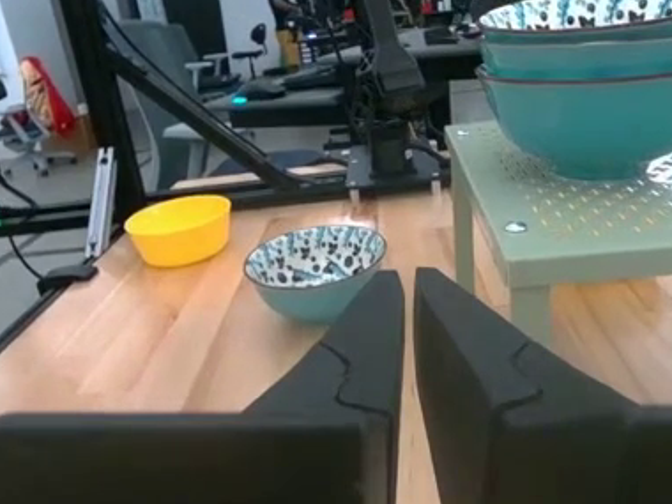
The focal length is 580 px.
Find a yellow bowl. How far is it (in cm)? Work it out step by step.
Location: (172, 250)
Edges: (134, 241), (229, 222)
Span in the image = √((229 - 134)² + (241 - 222)²) = 97 px
Actual span ≈ 10.3 cm
Depth = focal length · actual span / span in the image = 580 · 10.3 / 97 = 61.6 cm
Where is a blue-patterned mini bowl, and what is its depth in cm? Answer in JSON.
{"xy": [612, 59], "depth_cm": 22.7}
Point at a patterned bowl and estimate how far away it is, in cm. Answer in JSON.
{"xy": [310, 269], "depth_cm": 52.2}
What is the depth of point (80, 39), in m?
0.704
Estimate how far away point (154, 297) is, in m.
0.563
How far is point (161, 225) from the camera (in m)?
0.675
